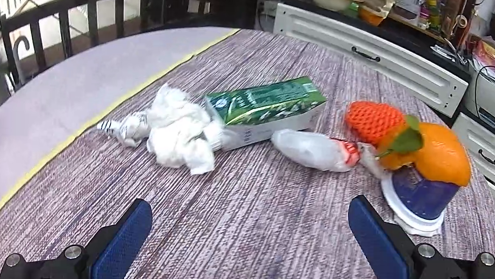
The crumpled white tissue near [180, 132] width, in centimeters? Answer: I'd say 7.5 cm.
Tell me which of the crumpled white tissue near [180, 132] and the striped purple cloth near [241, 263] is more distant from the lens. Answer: The crumpled white tissue sits farther back.
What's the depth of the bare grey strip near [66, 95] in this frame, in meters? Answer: Maybe 0.298 m.
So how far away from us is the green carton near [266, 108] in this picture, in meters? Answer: Looks like 0.240 m.
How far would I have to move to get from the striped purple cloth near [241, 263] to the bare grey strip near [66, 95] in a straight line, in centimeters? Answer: I'd say 33.3 cm.
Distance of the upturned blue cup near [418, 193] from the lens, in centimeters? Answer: I'd say 19.0 cm.
